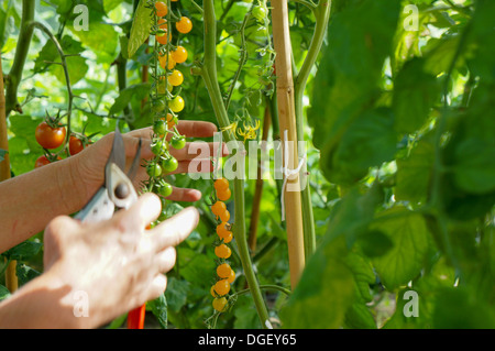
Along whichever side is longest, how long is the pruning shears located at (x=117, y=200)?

Somewhere around 0.174 m.

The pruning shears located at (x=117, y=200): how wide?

The pruning shears located at (x=117, y=200): about 0.052 m.

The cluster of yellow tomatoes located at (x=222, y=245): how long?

Around 0.138 m long.

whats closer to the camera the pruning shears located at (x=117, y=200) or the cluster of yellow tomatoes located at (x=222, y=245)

That's the pruning shears.

